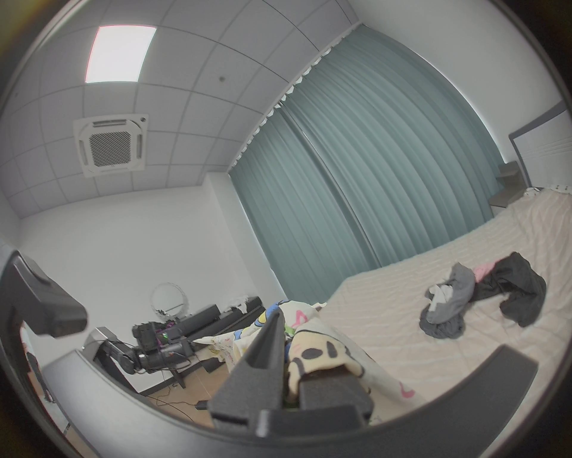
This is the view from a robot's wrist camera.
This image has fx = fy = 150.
I want to know how far the spot at pixel (292, 296) is from the camera. Give it in centimetres. Just the number.
Answer:
244
Say the depth of the spot at pixel (217, 319). Give it in centimetres. Just the number.
Answer:
178
Along the viewing direction, how far away is the spot at pixel (320, 226)? Give it in centimetres. Just the number.
Answer:
189
